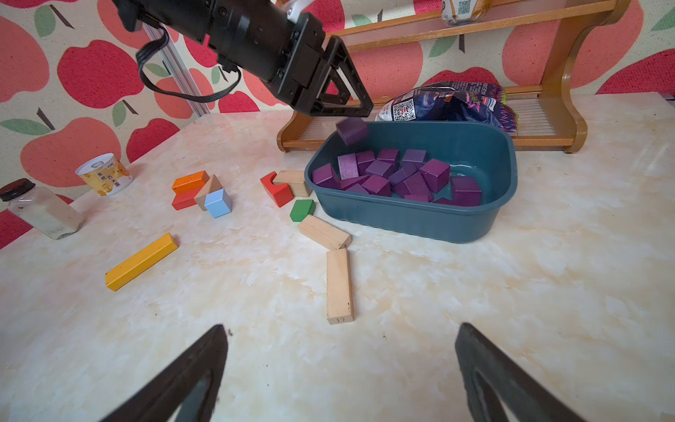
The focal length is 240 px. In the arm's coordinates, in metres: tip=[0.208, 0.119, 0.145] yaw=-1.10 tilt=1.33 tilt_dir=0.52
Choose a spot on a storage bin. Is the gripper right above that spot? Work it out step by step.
Storage bin: pixel (420, 219)
Going straight down, the gripper lands at: (377, 414)
Offset right in the picture ≈ 0.068 m
Offset up in the picture ≈ 0.147 m
Picture right, in the arm's axes = (cos(yaw), sin(yaw)) = (cos(-1.10), sin(-1.10)) = (0.454, -0.891)
Picture up, in the arm's axes = (-sin(yaw), cos(yaw)) = (0.891, 0.454)
Move = offset right × picture right + offset up × picture up = 0.068 × (0.454, -0.891) + 0.147 × (0.891, 0.454) = (0.162, 0.006) m
Target = tip + move = (0.208, 0.119) + (0.162, 0.006) = (0.370, 0.125) m
Length of the move = √(0.162² + 0.006²) = 0.162 m
Lined up (within 0.02 m)? 0.162 ≥ 0.02, so no
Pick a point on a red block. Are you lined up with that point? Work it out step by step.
Red block: pixel (276, 188)
Going straight down, the gripper lands at: (377, 414)
Offset right in the picture ≈ -0.127 m
Offset up in the picture ≈ 0.258 m
Picture right, in the arm's axes = (cos(yaw), sin(yaw)) = (cos(-1.10), sin(-1.10)) = (0.454, -0.891)
Picture up, in the arm's axes = (-sin(yaw), cos(yaw)) = (0.891, 0.454)
Move = offset right × picture right + offset up × picture up = -0.127 × (0.454, -0.891) + 0.258 × (0.891, 0.454) = (0.172, 0.230) m
Target = tip + move = (0.208, 0.119) + (0.172, 0.230) = (0.380, 0.349) m
Length of the move = √(0.172² + 0.230²) = 0.287 m
Lined up (within 0.02 m)? 0.287 ≥ 0.02, so no
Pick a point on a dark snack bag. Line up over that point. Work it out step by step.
Dark snack bag: pixel (449, 100)
Going straight down, the gripper lands at: (377, 414)
Offset right in the picture ≈ 0.153 m
Offset up in the picture ≈ 0.320 m
Picture right, in the arm's axes = (cos(yaw), sin(yaw)) = (cos(-1.10), sin(-1.10)) = (0.454, -0.891)
Picture up, in the arm's axes = (-sin(yaw), cos(yaw)) = (0.891, 0.454)
Move = offset right × picture right + offset up × picture up = 0.153 × (0.454, -0.891) + 0.320 × (0.891, 0.454) = (0.355, 0.009) m
Target = tip + move = (0.208, 0.119) + (0.355, 0.009) = (0.563, 0.128) m
Length of the move = √(0.355² + 0.009²) = 0.355 m
Lined up to begin with (within 0.02 m)? 0.355 ≥ 0.02, so no
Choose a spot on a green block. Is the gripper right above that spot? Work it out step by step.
Green block: pixel (302, 210)
Going straight down, the gripper lands at: (377, 414)
Offset right in the picture ≈ -0.082 m
Offset up in the picture ≈ 0.218 m
Picture right, in the arm's axes = (cos(yaw), sin(yaw)) = (cos(-1.10), sin(-1.10)) = (0.454, -0.891)
Picture up, in the arm's axes = (-sin(yaw), cos(yaw)) = (0.891, 0.454)
Move = offset right × picture right + offset up × picture up = -0.082 × (0.454, -0.891) + 0.218 × (0.891, 0.454) = (0.157, 0.172) m
Target = tip + move = (0.208, 0.119) + (0.157, 0.172) = (0.365, 0.291) m
Length of the move = √(0.157² + 0.172²) = 0.233 m
Lined up (within 0.02 m)? 0.233 ≥ 0.02, so no
